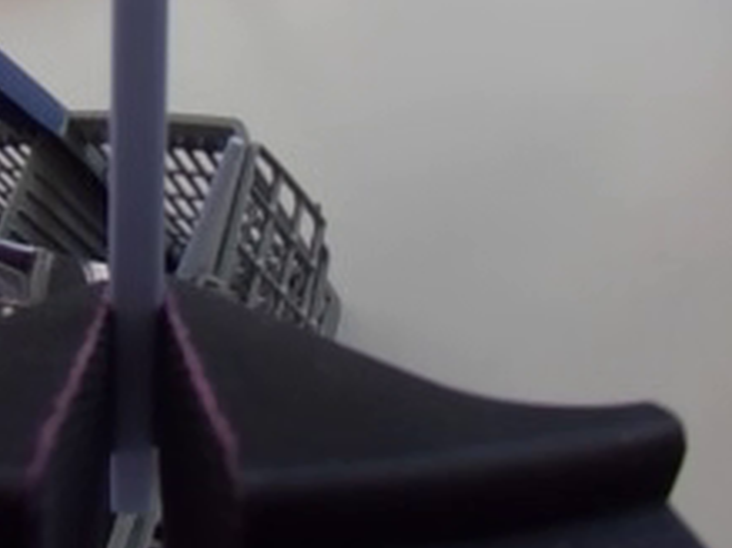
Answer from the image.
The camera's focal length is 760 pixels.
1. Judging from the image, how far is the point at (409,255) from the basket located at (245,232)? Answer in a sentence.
As the crow flies, the point at (409,255) to the basket located at (245,232) is 115 millimeters.
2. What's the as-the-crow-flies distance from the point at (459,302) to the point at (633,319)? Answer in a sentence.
The distance separating the point at (459,302) and the point at (633,319) is roughly 69 millimeters.
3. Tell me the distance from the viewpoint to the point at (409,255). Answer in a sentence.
From the lens, the point at (409,255) is about 310 millimeters away.
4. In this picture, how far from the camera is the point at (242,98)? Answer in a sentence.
From where the picture was taken, the point at (242,98) is about 367 millimeters away.
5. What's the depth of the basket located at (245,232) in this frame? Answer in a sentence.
The basket located at (245,232) has a depth from the camera of 207 millimeters.
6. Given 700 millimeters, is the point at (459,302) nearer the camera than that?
Yes.
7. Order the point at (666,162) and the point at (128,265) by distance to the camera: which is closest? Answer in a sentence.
From the camera's viewpoint, the closer of the point at (666,162) and the point at (128,265) is the point at (128,265).
